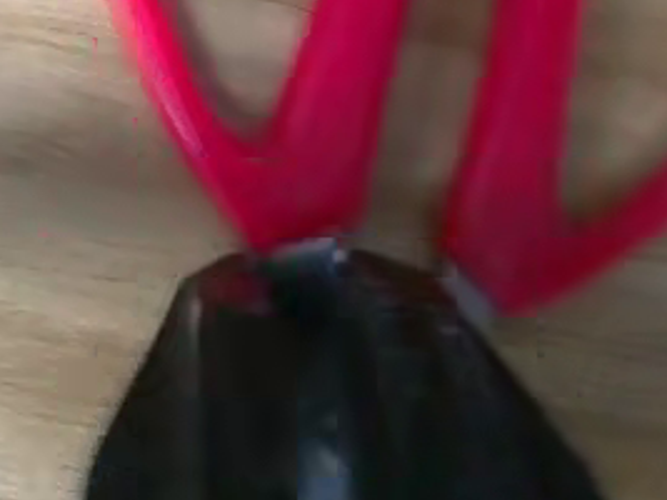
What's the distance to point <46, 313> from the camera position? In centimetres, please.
10.5cm

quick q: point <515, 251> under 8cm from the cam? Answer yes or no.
no

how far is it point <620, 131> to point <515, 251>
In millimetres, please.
23mm

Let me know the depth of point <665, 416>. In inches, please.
4.7in

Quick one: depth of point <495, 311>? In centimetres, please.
10.5cm

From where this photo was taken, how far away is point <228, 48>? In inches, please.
4.2in

